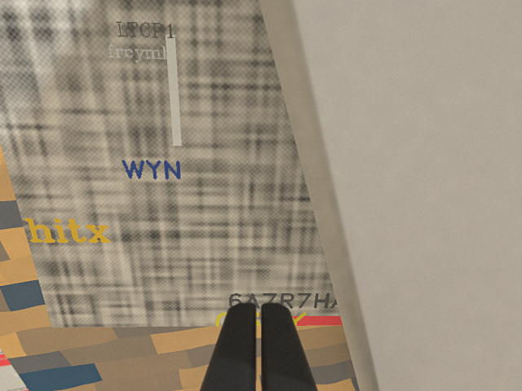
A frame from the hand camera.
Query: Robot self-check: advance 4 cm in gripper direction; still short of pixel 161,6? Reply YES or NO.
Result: YES
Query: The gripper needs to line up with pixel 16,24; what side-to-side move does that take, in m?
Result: 0.068 m to the left
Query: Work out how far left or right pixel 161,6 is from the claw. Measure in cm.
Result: 2.7 cm to the left
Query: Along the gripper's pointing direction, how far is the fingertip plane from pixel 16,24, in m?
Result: ~0.060 m
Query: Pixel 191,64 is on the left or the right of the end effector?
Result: left
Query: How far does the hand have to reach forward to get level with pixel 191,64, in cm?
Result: ~6.2 cm
